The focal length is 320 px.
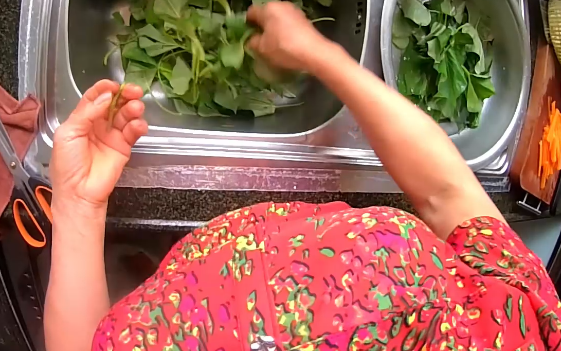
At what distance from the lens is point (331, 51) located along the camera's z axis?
1.033ft

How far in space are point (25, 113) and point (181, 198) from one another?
20.9 centimetres

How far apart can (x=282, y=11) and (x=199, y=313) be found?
0.996 ft

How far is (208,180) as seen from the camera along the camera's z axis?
347mm

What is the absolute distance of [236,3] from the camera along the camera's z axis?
43.0 cm

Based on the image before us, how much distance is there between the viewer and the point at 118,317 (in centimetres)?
14.8

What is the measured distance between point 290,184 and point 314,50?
15.6 centimetres

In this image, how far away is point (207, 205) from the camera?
35.7 cm

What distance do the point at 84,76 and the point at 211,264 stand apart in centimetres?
36.2

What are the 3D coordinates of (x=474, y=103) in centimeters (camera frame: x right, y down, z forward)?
(31.9, -11.2, 43.4)

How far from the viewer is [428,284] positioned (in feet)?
0.49

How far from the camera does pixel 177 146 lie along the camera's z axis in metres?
0.34

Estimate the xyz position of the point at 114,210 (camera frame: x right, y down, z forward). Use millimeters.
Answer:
(-190, 41, 327)

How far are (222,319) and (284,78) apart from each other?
0.30 meters

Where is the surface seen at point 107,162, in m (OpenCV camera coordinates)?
(-0.152, -0.011, 0.250)

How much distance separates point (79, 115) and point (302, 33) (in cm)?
23.4

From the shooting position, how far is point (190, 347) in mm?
142

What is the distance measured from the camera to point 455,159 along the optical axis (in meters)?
0.27
